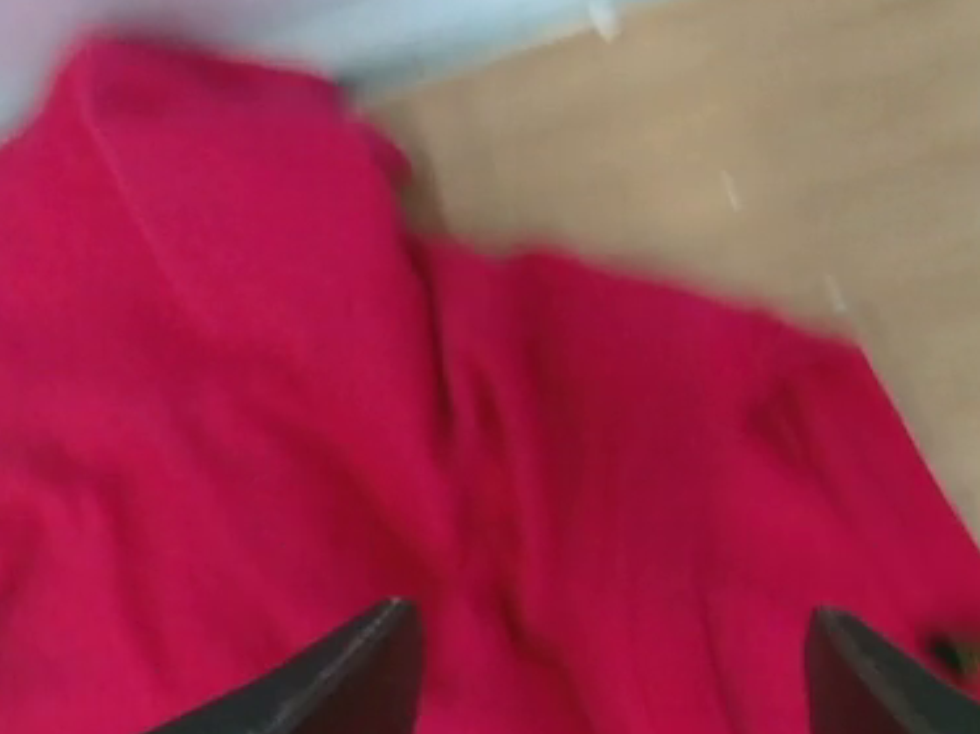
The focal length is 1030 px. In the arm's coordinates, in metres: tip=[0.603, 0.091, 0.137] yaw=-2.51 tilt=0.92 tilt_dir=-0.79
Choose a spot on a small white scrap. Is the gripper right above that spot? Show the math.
Small white scrap: pixel (601, 9)
Spot straight below the gripper: (699, 592)
Gap right in the picture: about -0.025 m
Gap up in the picture: about 0.151 m
Picture right, in the arm's axes = (cos(yaw), sin(yaw)) = (cos(-2.51), sin(-2.51)) = (-0.807, -0.590)
Picture up, in the arm's axes = (-sin(yaw), cos(yaw)) = (0.590, -0.807)
Move = gap right * picture right + gap up * picture up = -0.025 * (-0.807, -0.590) + 0.151 * (0.590, -0.807) = (0.109, -0.107) m
New position = tip + move = (0.603, 0.091) + (0.109, -0.107) = (0.712, -0.016) m
Distance to move = sqrt(0.109^2 + (-0.107)^2) = 0.153 m
Lined up (within 0.02 m)? 0.153 >= 0.02, so no
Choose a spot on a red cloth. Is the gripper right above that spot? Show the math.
Red cloth: pixel (258, 412)
Spot straight below the gripper: (699, 592)
Gap right in the picture: about -0.120 m
Gap up in the picture: about 0.047 m
Picture right, in the arm's axes = (cos(yaw), sin(yaw)) = (cos(-2.51), sin(-2.51)) = (-0.807, -0.590)
Picture up, in the arm's axes = (-sin(yaw), cos(yaw)) = (0.590, -0.807)
Move = gap right * picture right + gap up * picture up = -0.120 * (-0.807, -0.590) + 0.047 * (0.590, -0.807) = (0.125, 0.033) m
New position = tip + move = (0.603, 0.091) + (0.125, 0.033) = (0.728, 0.124) m
Distance to move = sqrt(0.125^2 + 0.033^2) = 0.129 m
Lined up (within 0.02 m)? 0.129 >= 0.02, so no
